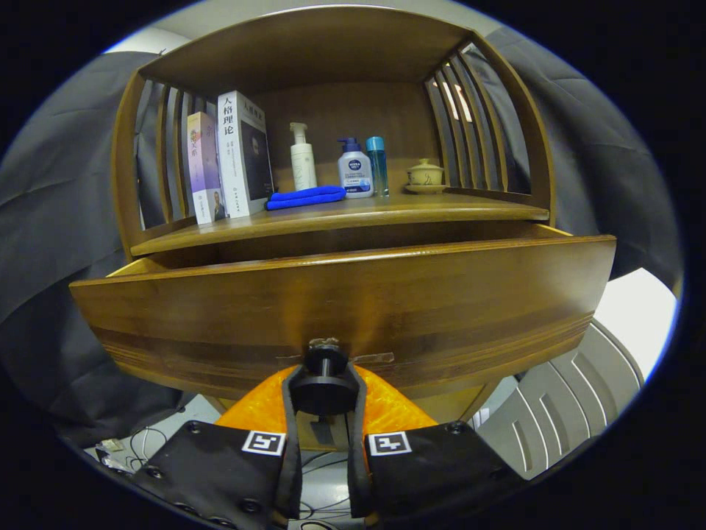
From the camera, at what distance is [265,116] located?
0.456 meters

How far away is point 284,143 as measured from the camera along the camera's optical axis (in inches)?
19.01

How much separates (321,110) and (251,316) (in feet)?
1.847

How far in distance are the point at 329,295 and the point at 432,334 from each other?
0.243 ft

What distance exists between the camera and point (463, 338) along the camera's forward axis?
149 millimetres

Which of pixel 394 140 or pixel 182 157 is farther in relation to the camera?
pixel 394 140

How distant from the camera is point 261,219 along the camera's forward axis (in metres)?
0.265

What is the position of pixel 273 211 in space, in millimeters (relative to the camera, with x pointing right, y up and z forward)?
(-122, 97, 354)

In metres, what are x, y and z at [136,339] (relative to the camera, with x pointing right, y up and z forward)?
(-0.192, -0.075, 0.140)

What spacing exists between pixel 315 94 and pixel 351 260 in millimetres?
577

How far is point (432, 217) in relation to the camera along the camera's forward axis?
221mm

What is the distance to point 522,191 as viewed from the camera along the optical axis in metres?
0.268

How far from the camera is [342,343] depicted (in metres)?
0.147

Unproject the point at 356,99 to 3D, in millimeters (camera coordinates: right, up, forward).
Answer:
(21, 462, 450)

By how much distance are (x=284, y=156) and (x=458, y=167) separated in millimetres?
384

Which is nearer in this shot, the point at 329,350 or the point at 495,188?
the point at 329,350

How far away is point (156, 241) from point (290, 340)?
0.787ft

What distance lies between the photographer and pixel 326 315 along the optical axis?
14.1cm

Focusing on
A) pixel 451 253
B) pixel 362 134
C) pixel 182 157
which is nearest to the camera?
pixel 451 253

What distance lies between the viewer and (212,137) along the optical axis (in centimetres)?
32.1

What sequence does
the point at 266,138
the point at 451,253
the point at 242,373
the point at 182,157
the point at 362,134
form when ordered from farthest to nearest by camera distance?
the point at 362,134 → the point at 266,138 → the point at 182,157 → the point at 242,373 → the point at 451,253

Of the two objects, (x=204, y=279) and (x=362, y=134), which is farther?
(x=362, y=134)

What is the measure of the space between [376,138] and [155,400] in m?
1.251
